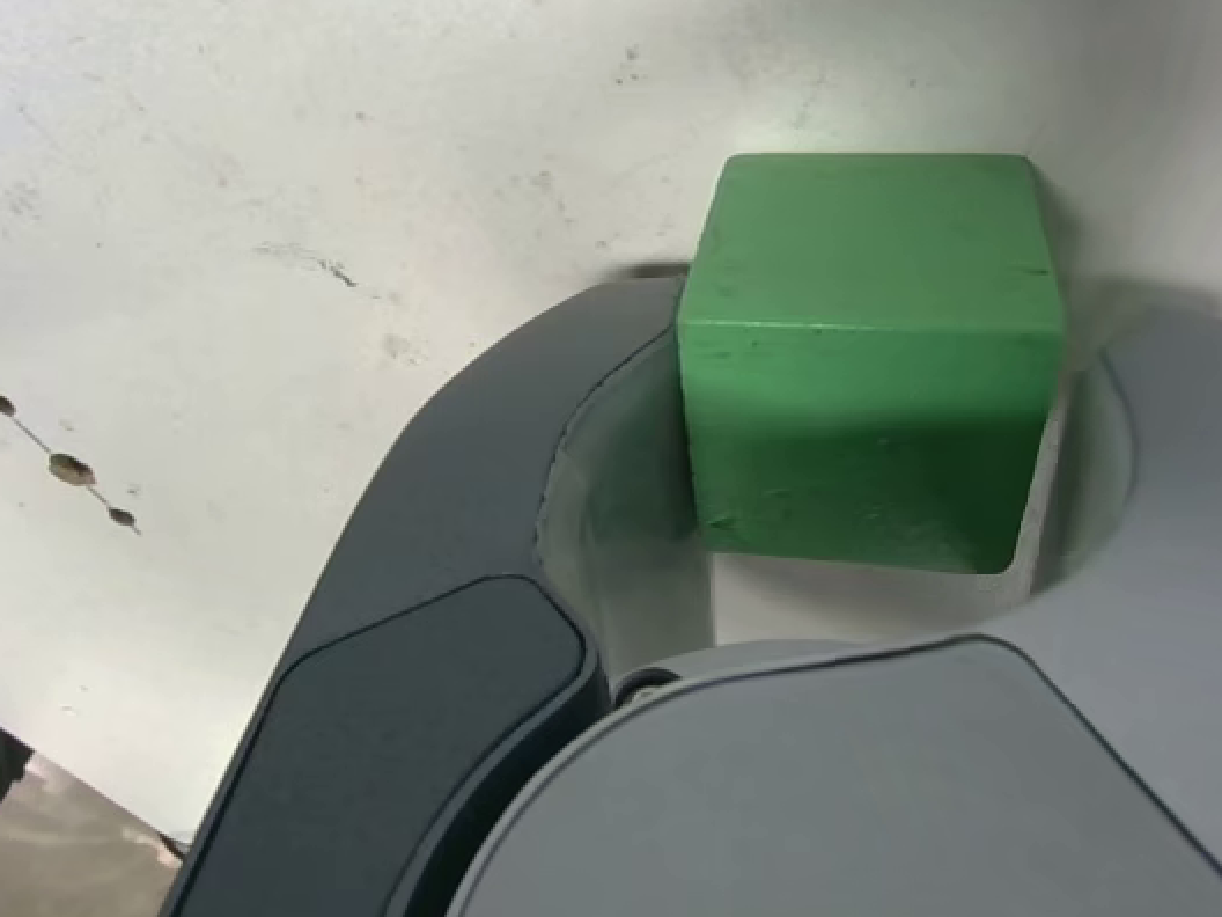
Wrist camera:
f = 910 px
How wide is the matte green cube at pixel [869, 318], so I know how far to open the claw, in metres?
approximately 0.039 m

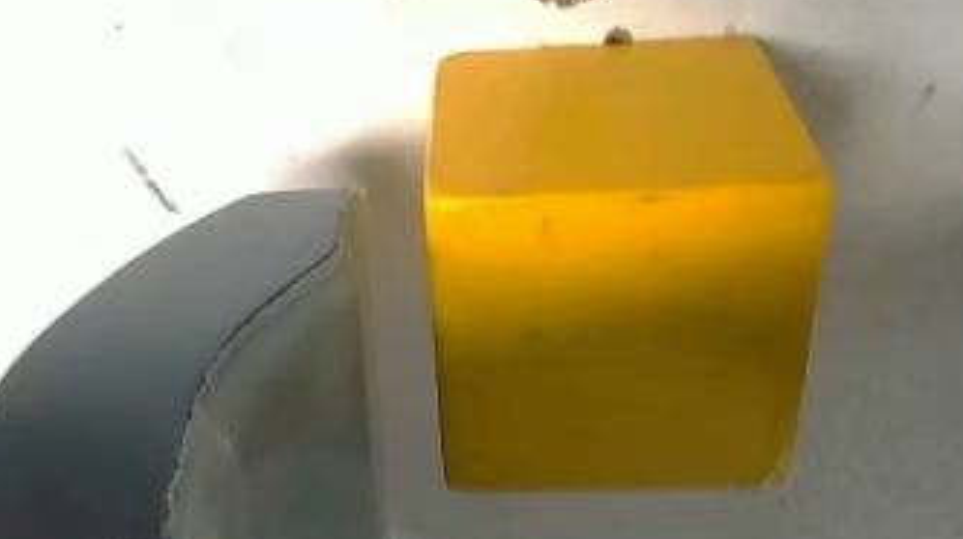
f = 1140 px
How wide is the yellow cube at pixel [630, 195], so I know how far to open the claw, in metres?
approximately 0.039 m

